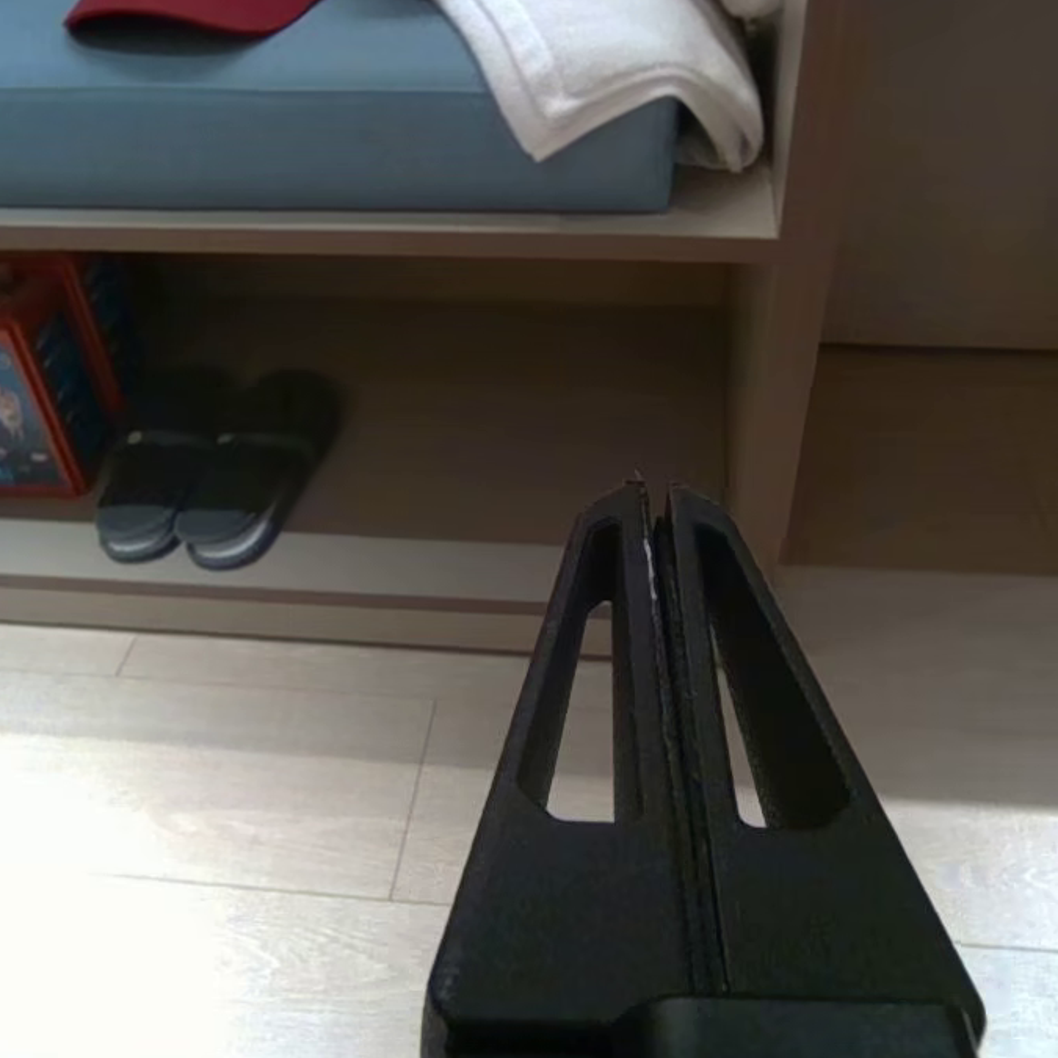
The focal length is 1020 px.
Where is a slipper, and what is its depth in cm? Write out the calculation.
Pixel: (264, 461)
Edges: (215, 448), (301, 491)
Size in the image = √((301 − 215)² + (491 − 448)²) = 96 px
True size ≈ 9.9 cm
Depth = focal length × true size ÷ size in the image = 1020 × 9.9 ÷ 96 = 105.2 cm
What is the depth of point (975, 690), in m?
0.92
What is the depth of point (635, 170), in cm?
65.5
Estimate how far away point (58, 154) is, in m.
0.68
